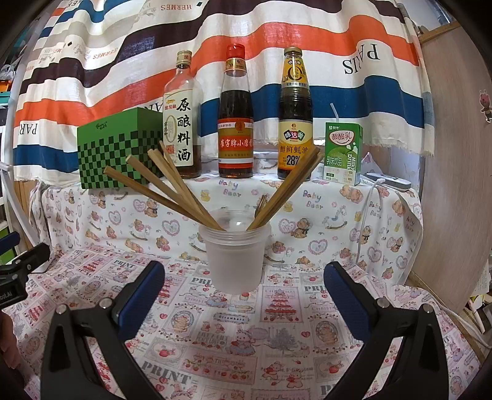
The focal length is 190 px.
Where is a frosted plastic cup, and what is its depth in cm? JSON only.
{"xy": [234, 252], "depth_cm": 21.8}
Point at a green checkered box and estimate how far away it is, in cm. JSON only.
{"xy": [106, 141], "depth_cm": 24.8}
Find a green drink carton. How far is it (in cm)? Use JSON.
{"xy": [344, 136], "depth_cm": 27.2}
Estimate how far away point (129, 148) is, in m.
0.253
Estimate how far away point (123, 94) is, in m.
0.298
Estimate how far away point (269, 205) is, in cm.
20.0
